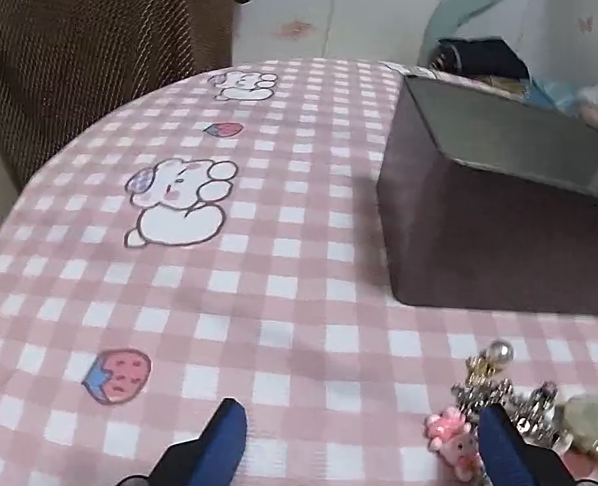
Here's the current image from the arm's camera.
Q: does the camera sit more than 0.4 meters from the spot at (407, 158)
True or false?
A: False
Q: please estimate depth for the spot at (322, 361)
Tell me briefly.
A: Close to 0.140 meters.
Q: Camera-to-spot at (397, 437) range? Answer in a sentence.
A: It's about 0.118 meters away.
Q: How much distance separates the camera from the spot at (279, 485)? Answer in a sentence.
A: It's about 0.105 meters away.
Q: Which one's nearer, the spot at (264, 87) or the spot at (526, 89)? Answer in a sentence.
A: It's the spot at (264, 87).
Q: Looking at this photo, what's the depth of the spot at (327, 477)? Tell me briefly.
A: Close to 0.107 meters.
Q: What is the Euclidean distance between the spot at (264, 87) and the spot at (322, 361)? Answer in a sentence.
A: It's about 0.274 meters.
